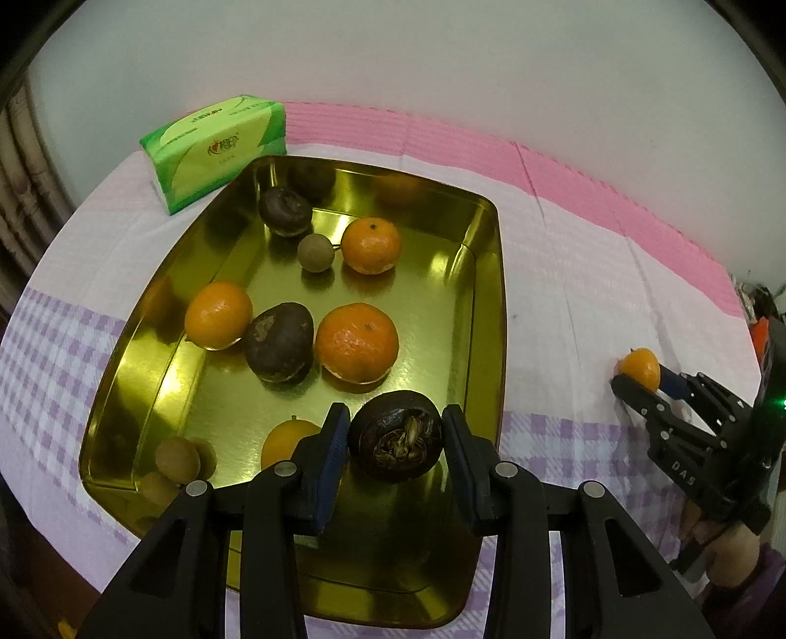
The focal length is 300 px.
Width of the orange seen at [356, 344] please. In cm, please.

around 4.0cm

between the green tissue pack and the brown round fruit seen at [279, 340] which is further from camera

the green tissue pack

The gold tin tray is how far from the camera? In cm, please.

around 11.8cm

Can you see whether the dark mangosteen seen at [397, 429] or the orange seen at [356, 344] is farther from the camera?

the orange

